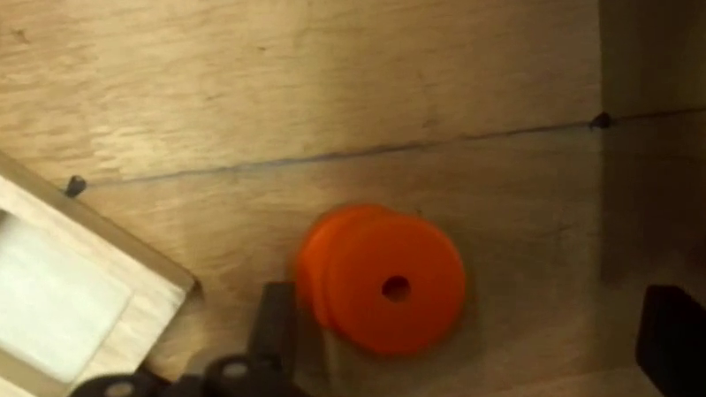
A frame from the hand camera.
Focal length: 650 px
**Question:** Report the depth value at the table at x=311, y=32.
**Answer:** 6.8 in.

**Question:** What's the distance to point x=587, y=57 from the camera position?
**Answer:** 7.1 in.

**Question:** From the camera, how far is point x=405, y=11?
**Answer:** 6.8 in.

